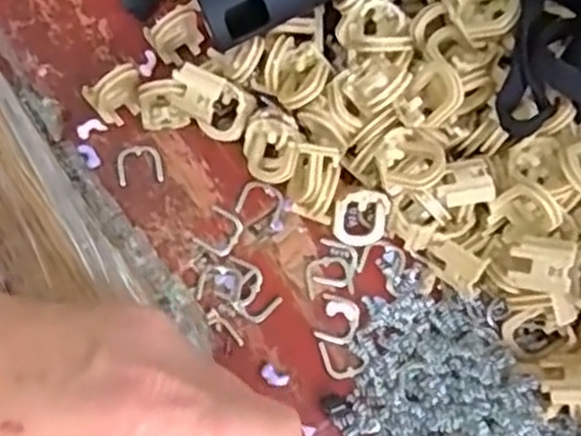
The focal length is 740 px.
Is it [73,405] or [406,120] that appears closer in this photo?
[73,405]

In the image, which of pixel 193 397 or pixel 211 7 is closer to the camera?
pixel 193 397

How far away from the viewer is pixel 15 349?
0.169m

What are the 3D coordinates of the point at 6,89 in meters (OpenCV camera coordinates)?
(-0.120, -0.054, 0.300)

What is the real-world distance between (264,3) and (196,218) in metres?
0.091

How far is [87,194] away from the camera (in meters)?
0.305

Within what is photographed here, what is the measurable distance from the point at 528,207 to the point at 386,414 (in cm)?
9.8

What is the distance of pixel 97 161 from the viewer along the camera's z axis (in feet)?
1.014

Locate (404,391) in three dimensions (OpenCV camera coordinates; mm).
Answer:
(45, 69, 298)

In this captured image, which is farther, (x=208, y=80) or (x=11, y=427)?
(x=208, y=80)

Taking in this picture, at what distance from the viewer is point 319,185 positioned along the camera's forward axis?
29.9 centimetres

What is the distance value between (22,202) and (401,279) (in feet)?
0.523

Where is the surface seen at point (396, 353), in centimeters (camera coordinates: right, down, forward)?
(4.3, 5.5, 30.3)

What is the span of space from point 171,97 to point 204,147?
28 mm

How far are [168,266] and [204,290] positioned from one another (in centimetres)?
1.8

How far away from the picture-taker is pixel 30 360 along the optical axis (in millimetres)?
167

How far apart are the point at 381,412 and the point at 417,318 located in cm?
4.1

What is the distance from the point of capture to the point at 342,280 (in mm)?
312

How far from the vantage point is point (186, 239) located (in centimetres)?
30.8

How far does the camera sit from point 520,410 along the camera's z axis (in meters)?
0.292

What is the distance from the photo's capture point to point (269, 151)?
312 millimetres
